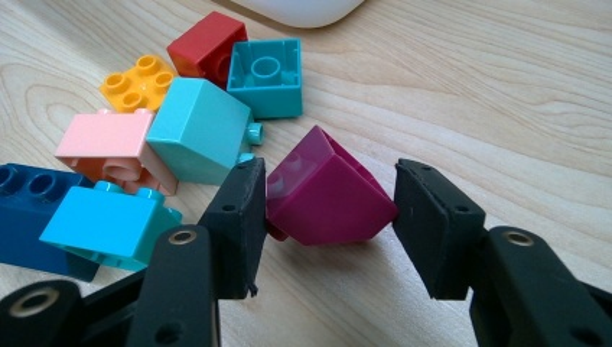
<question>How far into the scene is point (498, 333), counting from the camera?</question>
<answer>62 mm.</answer>
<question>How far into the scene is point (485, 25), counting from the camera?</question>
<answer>181 mm.</answer>
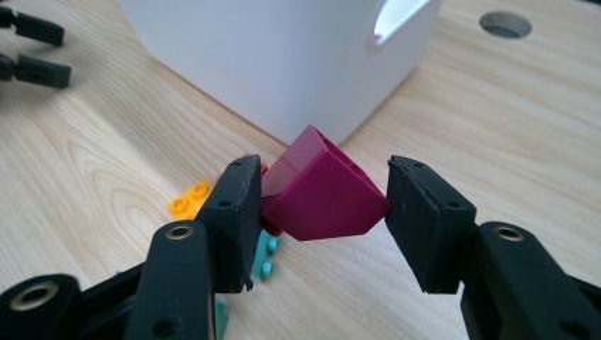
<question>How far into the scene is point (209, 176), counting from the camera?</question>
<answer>240 mm.</answer>
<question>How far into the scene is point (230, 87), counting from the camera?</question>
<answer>228 mm.</answer>
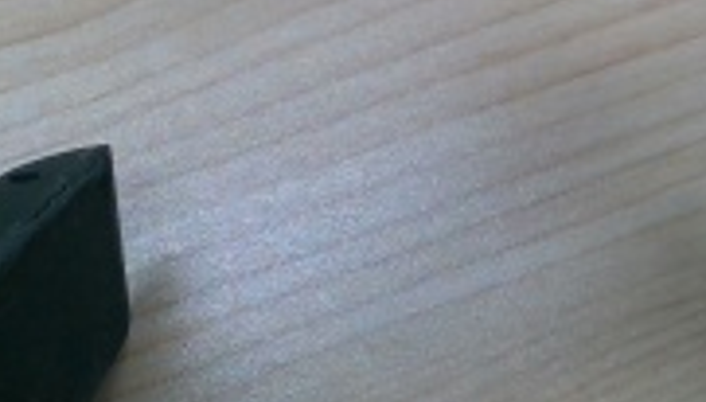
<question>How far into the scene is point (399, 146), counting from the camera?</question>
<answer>116 mm.</answer>
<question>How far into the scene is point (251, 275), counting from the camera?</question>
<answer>109 mm.</answer>
